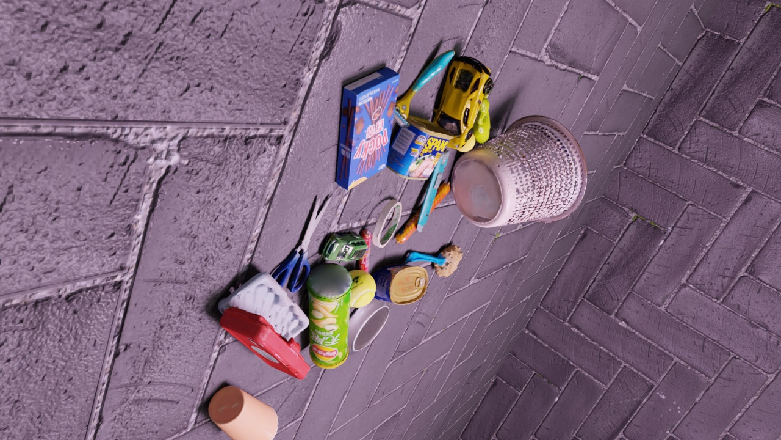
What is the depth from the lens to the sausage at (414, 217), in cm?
107.6
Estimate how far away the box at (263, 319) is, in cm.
80.6
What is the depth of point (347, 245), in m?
0.87
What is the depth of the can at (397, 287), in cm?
110.8
